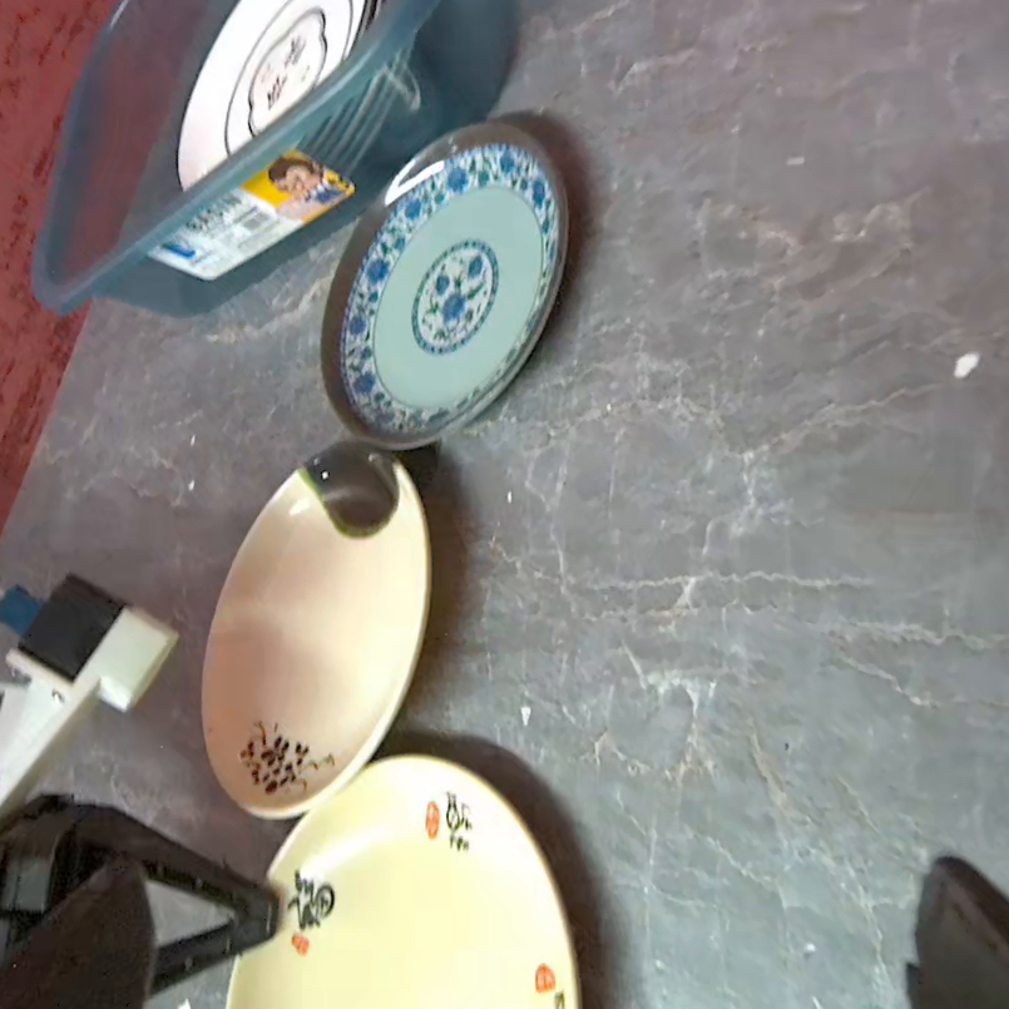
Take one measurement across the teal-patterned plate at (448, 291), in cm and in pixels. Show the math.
True size: about 15.0 cm
Edges: (366, 439), (525, 133)
Apparent size = sqrt((525 - 366)^2 + (439 - 133)^2) = 345 px
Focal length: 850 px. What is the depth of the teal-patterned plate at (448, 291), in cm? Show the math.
Distance = focal length * true size / apparent size = 850 * 15.0 / 345 = 37.0 cm
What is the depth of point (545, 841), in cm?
28.8
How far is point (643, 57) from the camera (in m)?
0.37
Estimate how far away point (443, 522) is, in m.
0.36
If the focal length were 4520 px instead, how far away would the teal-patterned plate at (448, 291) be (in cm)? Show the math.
Distance = focal length * true size / apparent size = 4520 * 15.0 / 345 = 196.5 cm
